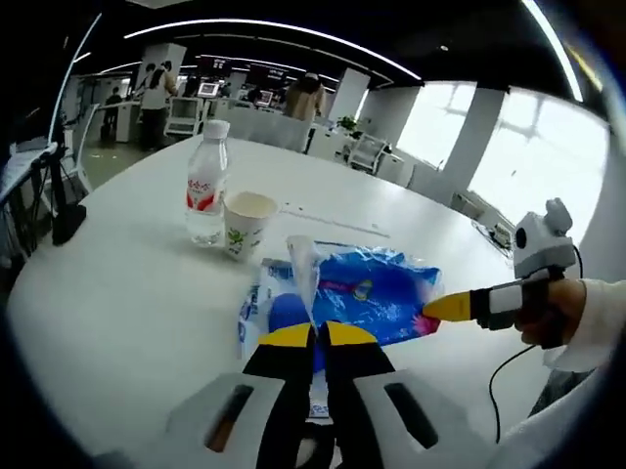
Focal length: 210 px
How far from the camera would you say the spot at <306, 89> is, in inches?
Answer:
82.6 inches
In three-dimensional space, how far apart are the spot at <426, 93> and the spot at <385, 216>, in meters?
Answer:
4.437 meters
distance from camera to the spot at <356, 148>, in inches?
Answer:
120.1 inches
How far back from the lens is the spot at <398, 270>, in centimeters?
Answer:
17.4 centimeters
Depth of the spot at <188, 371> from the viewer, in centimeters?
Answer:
13.2 centimeters
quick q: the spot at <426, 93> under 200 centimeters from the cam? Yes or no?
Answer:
no
